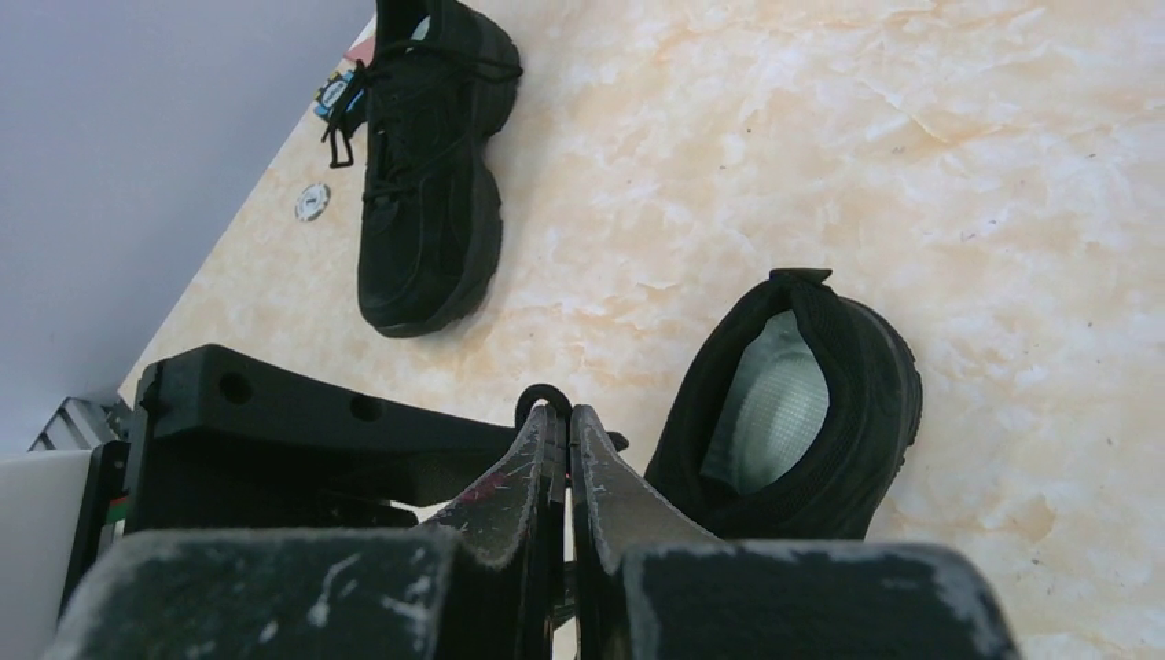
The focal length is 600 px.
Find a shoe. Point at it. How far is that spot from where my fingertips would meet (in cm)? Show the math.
Where the fingertips would meet: at (566, 416), depth ≈ 14.9 cm
Shoe: at (790, 426), depth ≈ 24.1 cm
Forward = object depth - fingertip depth = 24.1 - 14.9 = 9.2 cm
Right of the fingertips ≈ 8.8 cm
Down from the fingertips ≈ 1.7 cm
Distance = sqrt(forward^2 + right^2 + down^2) = sqrt(9.2^2 + 8.8^2 + 1.7^2) = 12.8 cm
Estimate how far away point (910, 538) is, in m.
0.27
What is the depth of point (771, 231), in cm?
35.3
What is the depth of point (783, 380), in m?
0.25
